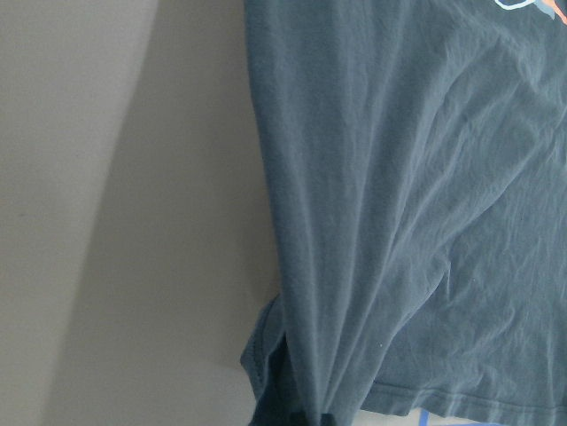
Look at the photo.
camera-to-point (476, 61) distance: 32.5 cm.
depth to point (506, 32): 34.7 cm.
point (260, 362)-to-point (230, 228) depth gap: 7.2 cm.
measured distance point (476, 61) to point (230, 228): 23.6 cm.
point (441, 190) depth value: 31.1 cm.
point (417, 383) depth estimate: 30.0 cm.
